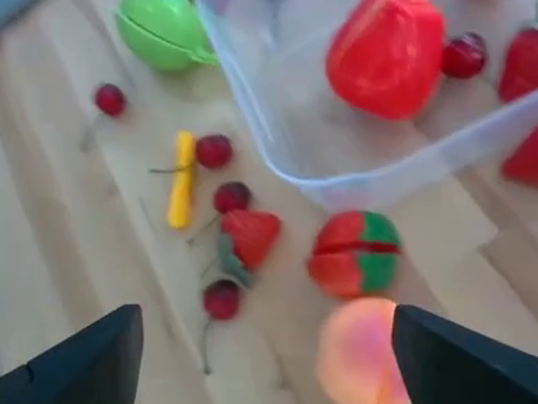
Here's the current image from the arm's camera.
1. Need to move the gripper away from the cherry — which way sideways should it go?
right
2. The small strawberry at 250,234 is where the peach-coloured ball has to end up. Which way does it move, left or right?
left
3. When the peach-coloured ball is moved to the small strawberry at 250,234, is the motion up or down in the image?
up
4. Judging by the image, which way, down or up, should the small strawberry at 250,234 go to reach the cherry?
down
